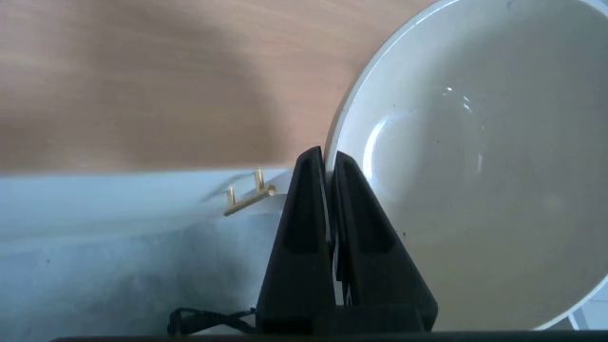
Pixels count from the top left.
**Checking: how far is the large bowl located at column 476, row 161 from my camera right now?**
17.2 centimeters

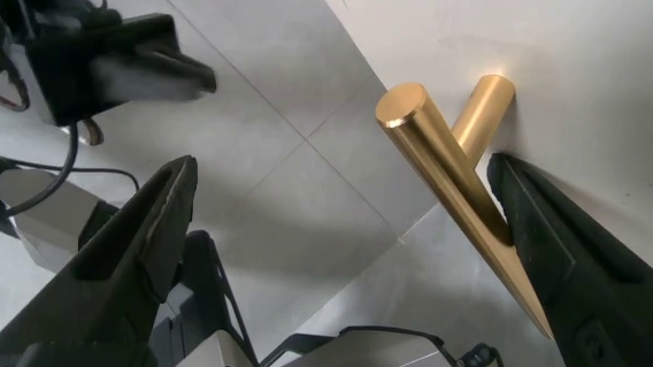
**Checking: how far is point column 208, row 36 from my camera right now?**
49.9 centimeters

